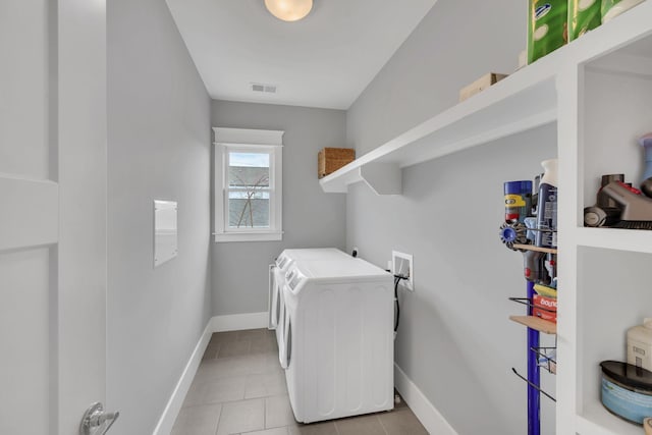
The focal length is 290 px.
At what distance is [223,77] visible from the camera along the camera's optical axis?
2.70 m

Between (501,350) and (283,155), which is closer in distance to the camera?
(501,350)

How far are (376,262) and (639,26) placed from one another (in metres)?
2.24

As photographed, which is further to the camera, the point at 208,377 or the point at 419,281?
the point at 208,377

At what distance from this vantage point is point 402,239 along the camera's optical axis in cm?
209

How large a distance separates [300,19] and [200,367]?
9.26 feet

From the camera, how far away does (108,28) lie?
108 cm

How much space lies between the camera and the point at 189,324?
7.60ft

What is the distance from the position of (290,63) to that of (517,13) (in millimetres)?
1738

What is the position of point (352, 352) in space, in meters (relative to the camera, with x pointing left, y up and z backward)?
(-0.17, -0.85, -1.81)

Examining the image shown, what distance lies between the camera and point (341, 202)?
3.54 metres

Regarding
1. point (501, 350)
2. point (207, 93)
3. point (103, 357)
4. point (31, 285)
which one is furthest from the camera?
point (207, 93)

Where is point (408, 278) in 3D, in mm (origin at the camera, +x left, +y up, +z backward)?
(-575, -429, -2018)

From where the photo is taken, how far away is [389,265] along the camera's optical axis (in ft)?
7.48

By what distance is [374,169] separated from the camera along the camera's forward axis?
1.97 metres

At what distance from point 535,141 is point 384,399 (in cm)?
174

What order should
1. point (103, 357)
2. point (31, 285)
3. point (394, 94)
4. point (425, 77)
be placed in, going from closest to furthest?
point (31, 285)
point (103, 357)
point (425, 77)
point (394, 94)

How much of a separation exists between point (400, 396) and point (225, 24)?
113 inches

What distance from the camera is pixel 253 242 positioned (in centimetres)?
335

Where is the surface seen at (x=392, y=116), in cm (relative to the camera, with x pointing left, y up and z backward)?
(-53, 80, -227)

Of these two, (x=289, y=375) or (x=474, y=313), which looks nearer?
(x=474, y=313)

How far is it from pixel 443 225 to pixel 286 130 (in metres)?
2.35

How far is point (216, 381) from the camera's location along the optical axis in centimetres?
230
